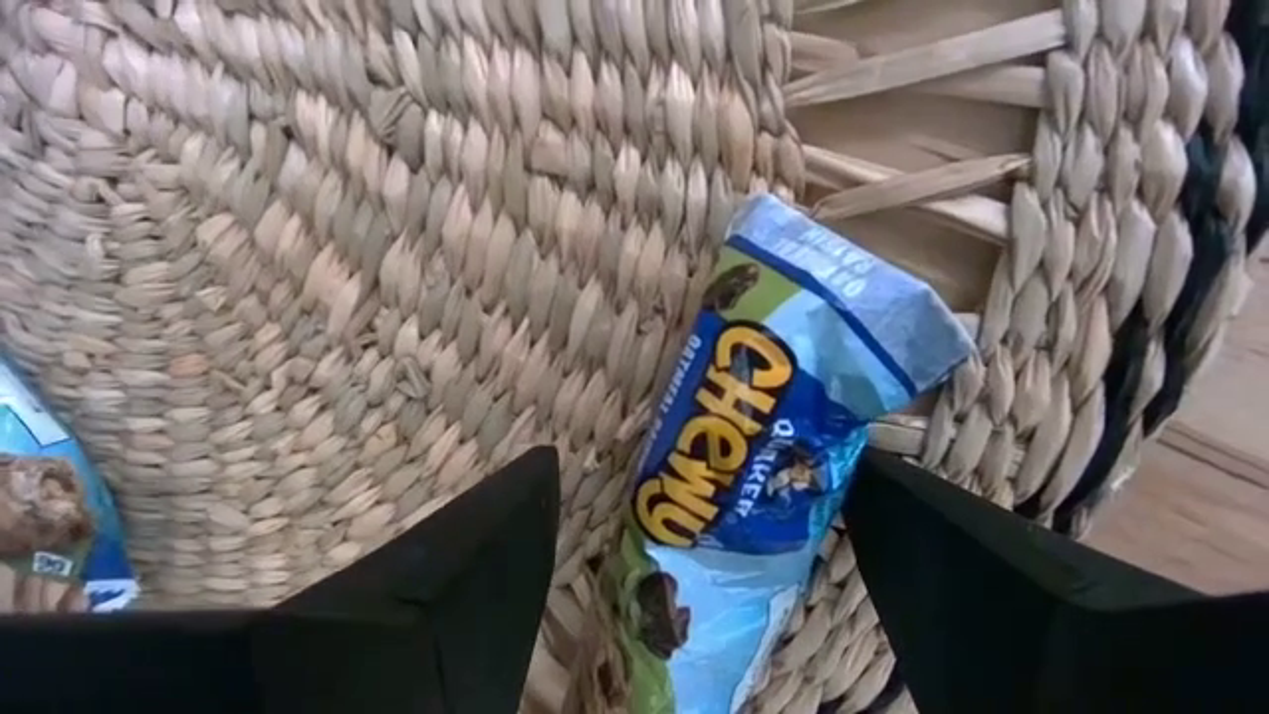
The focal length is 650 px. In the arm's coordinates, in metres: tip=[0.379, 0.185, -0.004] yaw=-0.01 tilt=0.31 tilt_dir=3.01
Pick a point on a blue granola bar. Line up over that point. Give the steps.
Blue granola bar: at (764, 467)
Going straight down, the gripper lands at: (700, 469)
Error right in the picture: about 0.012 m
Error up in the picture: about 0.008 m
Picture right, in the arm's axes = (cos(yaw), sin(yaw)) = (cos(-0.01), sin(-0.01)) = (1.000, -0.010)
Picture up, in the arm's axes = (-sin(yaw), cos(yaw)) = (0.010, 1.000)
Move = error right * picture right + error up * picture up = 0.012 * (1.000, -0.010) + 0.008 * (0.010, 1.000) = (0.012, 0.008) m
Goal = tip + move = (0.379, 0.185) + (0.012, 0.008) = (0.391, 0.193) m
Distance to move = sqrt(0.012^2 + 0.008^2) = 0.014 m
Lined up to begin with (within 0.02 m)? 0.014 < 0.02, so yes
